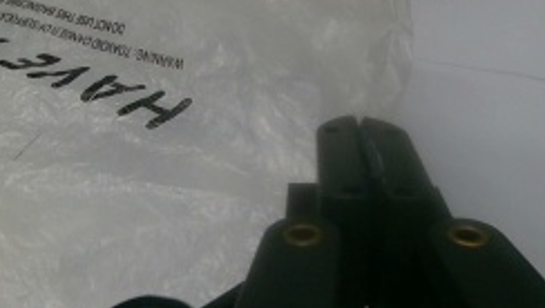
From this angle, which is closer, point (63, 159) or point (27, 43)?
point (63, 159)

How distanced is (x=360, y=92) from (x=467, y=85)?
0.039 m

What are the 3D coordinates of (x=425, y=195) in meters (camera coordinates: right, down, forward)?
(0.025, 0.007, 0.078)

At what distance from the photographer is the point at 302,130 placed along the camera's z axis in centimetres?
13.9

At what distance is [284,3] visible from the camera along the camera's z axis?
0.170 meters

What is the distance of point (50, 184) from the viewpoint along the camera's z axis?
0.135m

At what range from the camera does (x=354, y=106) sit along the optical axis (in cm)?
13.9

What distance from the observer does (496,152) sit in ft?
0.458

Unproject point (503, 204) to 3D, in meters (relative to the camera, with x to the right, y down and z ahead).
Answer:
(0.065, 0.014, 0.131)

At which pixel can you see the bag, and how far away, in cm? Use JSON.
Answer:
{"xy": [68, 155], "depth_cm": 14.2}

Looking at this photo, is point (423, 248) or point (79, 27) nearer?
point (423, 248)

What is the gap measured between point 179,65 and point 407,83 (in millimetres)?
76

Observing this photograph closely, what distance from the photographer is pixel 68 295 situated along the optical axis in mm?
112

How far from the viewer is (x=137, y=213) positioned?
12.6 centimetres

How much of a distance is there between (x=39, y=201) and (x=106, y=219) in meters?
0.020

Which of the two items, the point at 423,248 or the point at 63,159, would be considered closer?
the point at 423,248

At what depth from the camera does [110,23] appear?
17.9 cm
